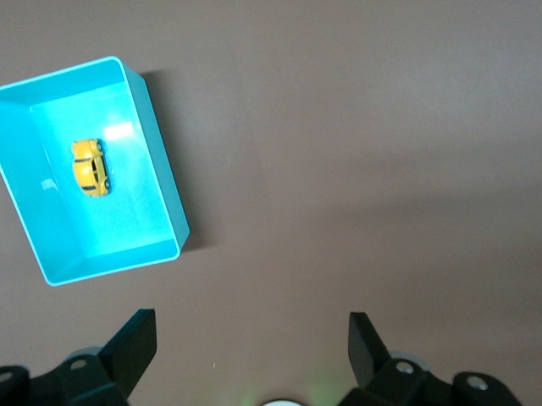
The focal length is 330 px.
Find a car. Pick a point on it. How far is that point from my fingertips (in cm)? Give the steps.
Where the fingertips would meet: at (253, 330), depth ≈ 16.4 cm
Car: at (89, 167), depth ≈ 57.2 cm
Ahead = object depth - fingertip depth = 57.2 - 16.4 = 40.8 cm
Right of the fingertips ≈ -31.3 cm
Down from the fingertips ≈ -13.2 cm
Straight-line distance = √(ahead² + right² + down²) = √(40.8² + (-31.3)² + (-13.2)²) = 53.1 cm
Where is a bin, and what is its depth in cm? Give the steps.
Position in the image: (163, 168)
Edges: (56, 72), (116, 271)
Size in the image = √((116 - 56)² + (271 - 72)²) = 208 px
Physical size ≈ 32.4 cm
Depth = focal length · physical size / size in the image = 330 · 32.4 / 208 = 51.4 cm
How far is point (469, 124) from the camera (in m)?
0.579
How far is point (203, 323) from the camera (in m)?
0.670
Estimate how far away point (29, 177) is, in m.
0.556
